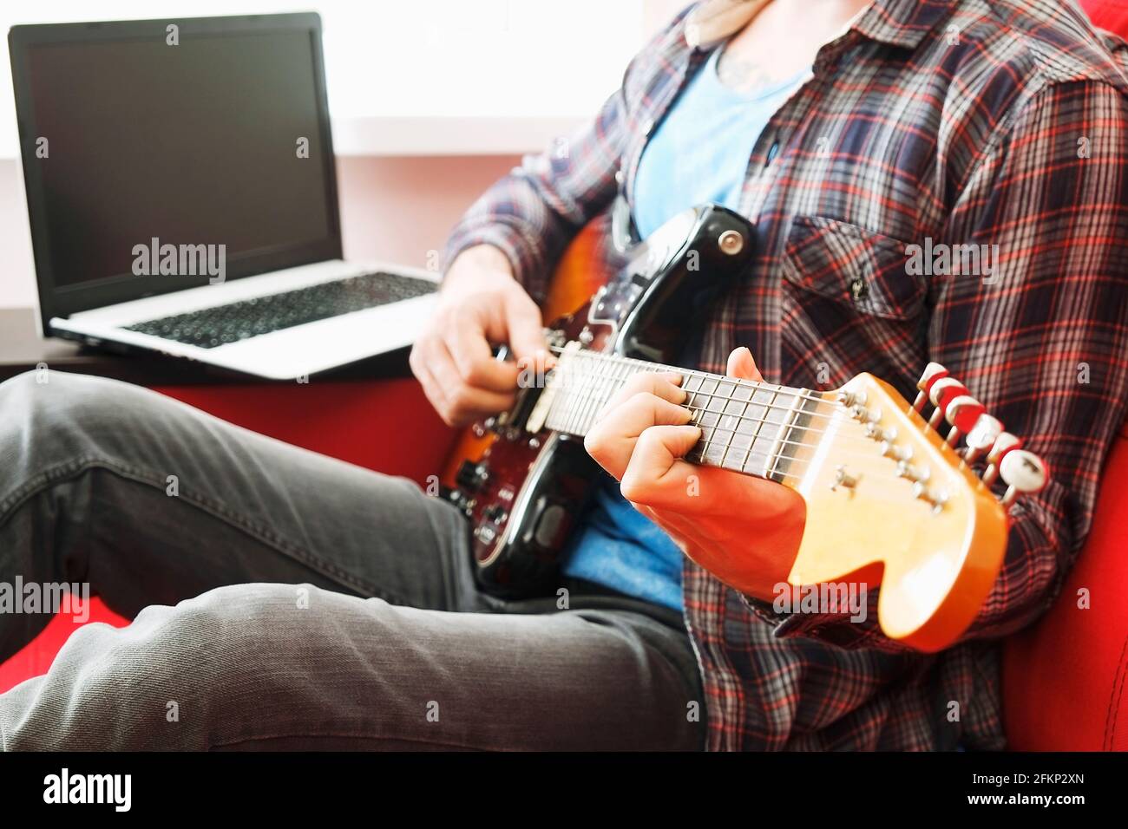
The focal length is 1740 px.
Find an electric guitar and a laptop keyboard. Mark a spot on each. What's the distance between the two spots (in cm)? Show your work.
Electric guitar: at (757, 431), depth ~ 100.1 cm
Laptop keyboard: at (285, 310), depth ~ 157.1 cm
Gap across the image ~ 37.9 cm
Depth gap = 157.1 - 100.1 = 57.0 cm
Total distance = sqrt(gap across the image**2 + depth gap**2) = sqrt(37.9**2 + 57.0**2) = 68.5 cm
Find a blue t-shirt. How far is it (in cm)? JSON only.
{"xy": [659, 198], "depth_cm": 137.9}
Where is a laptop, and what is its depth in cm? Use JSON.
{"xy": [198, 196], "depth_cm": 162.0}
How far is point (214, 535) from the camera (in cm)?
125.7
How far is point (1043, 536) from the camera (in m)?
1.116
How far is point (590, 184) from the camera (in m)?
1.532
